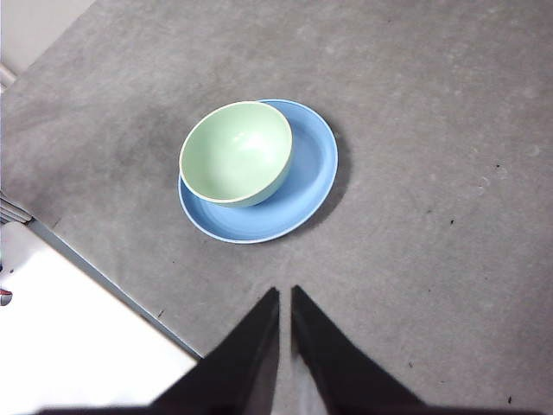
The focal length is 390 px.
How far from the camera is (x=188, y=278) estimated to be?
45.0cm

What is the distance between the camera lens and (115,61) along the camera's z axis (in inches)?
25.87

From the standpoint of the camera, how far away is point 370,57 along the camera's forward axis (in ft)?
1.713

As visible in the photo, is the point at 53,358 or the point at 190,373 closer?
the point at 190,373

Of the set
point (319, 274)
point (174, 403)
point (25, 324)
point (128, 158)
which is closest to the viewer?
point (174, 403)

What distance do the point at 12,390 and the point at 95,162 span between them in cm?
30.5

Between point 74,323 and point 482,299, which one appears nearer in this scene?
point 482,299

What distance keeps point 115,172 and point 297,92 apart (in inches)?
10.92

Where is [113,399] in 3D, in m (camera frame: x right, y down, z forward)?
(-0.178, 0.203, 0.412)

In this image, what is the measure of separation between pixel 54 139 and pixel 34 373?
34.5cm

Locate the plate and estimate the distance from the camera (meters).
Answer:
(314, 164), 0.463 meters

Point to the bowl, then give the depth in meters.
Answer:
(235,152), 0.490 meters

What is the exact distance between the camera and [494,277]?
369mm

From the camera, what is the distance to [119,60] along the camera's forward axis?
656mm

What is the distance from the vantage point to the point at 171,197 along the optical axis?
0.507 meters

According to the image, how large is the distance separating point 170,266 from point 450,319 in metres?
0.307

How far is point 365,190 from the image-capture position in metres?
0.439

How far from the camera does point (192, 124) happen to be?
0.553 meters

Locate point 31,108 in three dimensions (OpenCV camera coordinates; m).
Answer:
(-0.425, -0.165, 0.660)
